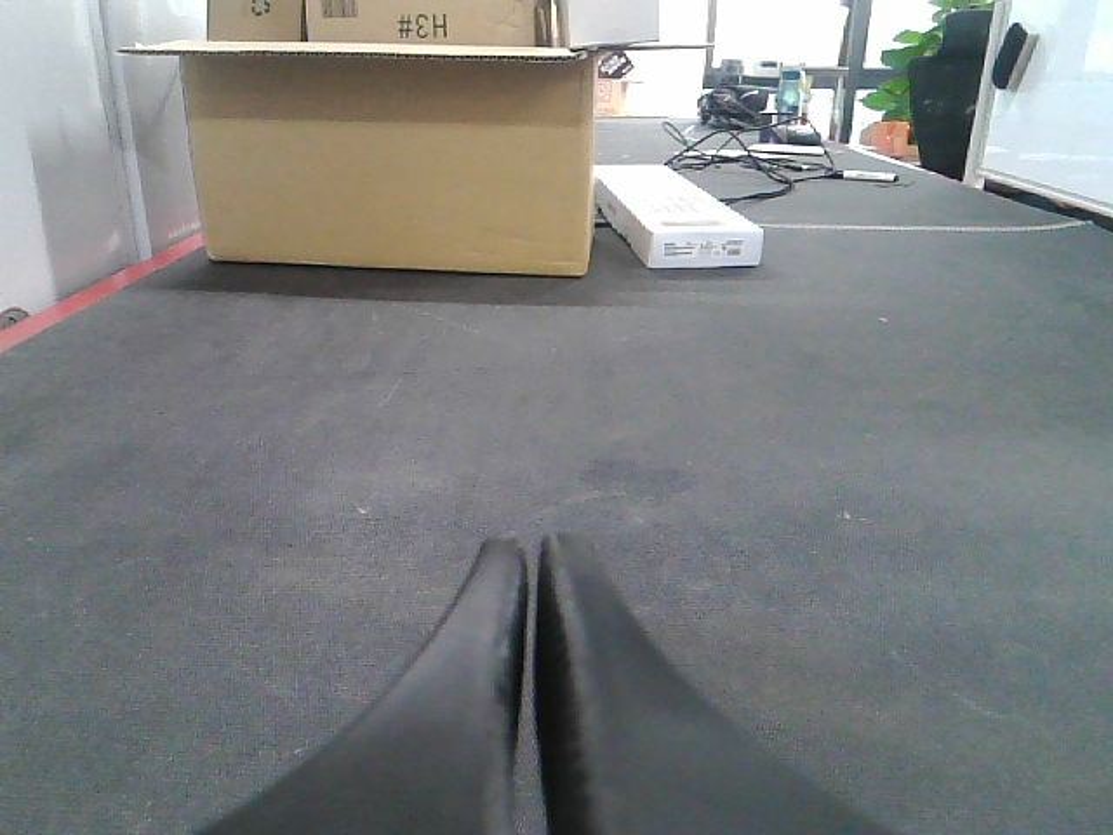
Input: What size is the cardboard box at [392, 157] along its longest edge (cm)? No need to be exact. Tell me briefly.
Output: About 45 centimetres.
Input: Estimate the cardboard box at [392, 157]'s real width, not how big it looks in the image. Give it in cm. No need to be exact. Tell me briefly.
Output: Just about 25 centimetres.
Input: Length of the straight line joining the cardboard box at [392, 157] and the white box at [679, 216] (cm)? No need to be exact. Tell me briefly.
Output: 37 centimetres
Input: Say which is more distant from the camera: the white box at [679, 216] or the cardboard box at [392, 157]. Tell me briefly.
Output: The white box, by depth.
